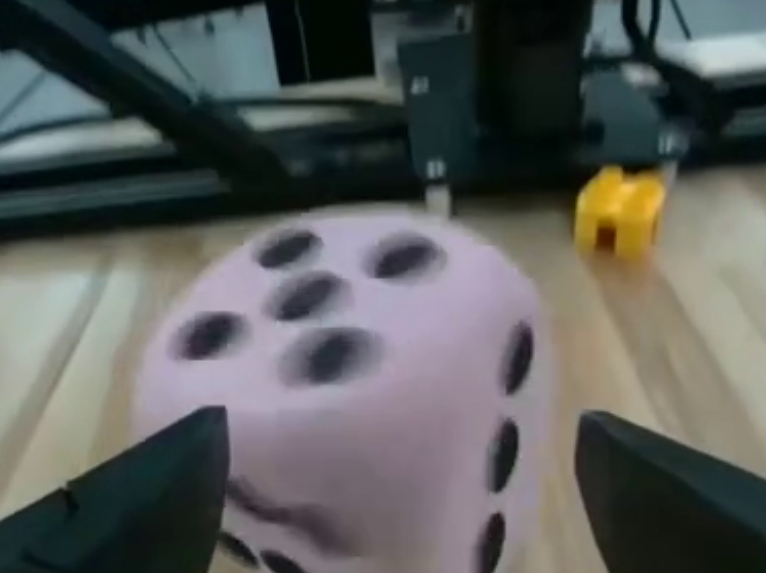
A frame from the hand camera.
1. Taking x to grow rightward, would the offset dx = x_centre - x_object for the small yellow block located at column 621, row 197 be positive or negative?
Negative
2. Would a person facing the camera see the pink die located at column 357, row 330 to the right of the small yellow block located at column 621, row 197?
Yes
